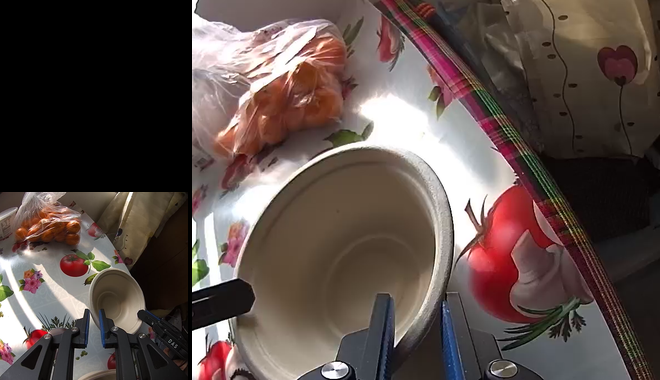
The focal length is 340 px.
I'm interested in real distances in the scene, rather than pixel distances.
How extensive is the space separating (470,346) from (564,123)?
328 mm

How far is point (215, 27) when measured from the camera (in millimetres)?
267

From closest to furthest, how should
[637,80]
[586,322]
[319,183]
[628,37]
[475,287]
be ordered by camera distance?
[586,322] → [475,287] → [319,183] → [628,37] → [637,80]

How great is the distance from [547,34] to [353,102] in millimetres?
207

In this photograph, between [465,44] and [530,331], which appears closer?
[530,331]

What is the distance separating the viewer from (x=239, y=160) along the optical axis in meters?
0.383

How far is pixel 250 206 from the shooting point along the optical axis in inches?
12.06

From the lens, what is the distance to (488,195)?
0.594 feet

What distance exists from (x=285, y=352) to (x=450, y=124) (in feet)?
0.547

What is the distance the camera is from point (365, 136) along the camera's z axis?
27.9 centimetres

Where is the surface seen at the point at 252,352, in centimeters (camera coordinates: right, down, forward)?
(-8.4, 7.8, 13.6)

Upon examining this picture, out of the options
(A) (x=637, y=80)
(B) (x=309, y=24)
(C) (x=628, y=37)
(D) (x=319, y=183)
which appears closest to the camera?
(D) (x=319, y=183)

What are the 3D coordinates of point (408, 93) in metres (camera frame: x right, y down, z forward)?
(-0.014, -0.078, 0.268)

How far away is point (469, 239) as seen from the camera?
0.180 meters

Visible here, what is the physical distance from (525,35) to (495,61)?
0.169 metres

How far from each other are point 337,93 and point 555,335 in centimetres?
27.6

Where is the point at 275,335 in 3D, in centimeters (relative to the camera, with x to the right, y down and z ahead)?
(-8.0, 7.6, 15.7)

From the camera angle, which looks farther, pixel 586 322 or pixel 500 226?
pixel 500 226

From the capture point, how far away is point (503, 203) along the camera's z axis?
171 mm

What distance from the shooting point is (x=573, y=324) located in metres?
0.127

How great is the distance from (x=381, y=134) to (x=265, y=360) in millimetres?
187

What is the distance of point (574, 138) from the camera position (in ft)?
1.191

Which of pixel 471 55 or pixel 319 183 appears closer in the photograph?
pixel 319 183
